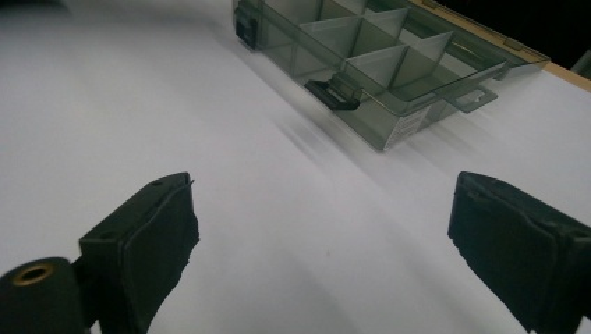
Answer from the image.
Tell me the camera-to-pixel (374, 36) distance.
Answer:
Approx. 0.240 m.
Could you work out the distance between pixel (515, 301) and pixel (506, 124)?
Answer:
Approx. 0.225 m.
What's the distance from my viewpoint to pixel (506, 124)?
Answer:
Approx. 0.247 m.
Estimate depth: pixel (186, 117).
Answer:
Approx. 0.196 m.
